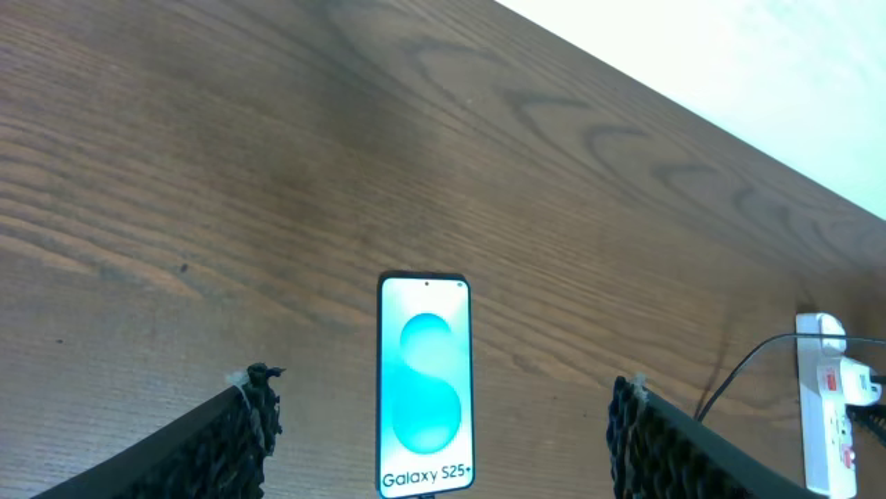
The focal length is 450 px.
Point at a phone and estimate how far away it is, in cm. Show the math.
Location: (425, 359)
Opposite edges: (377, 384), (471, 384)
Size in the image = 471 - 377 = 94 px
True size ~ 7.4 cm
Distance = focal length * true size / size in the image = 450 * 7.4 / 94 = 35.4 cm
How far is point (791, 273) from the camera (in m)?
0.576
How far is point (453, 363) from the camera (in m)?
0.347
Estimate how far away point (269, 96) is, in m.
0.334
